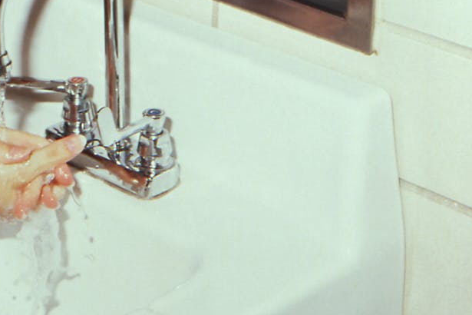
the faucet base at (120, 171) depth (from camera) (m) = 1.62
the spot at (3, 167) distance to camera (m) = 1.55
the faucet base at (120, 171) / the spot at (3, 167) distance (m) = 0.13
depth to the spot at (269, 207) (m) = 1.59
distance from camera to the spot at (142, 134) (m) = 1.61
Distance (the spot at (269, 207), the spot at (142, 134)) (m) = 0.14
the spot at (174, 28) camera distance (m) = 1.65
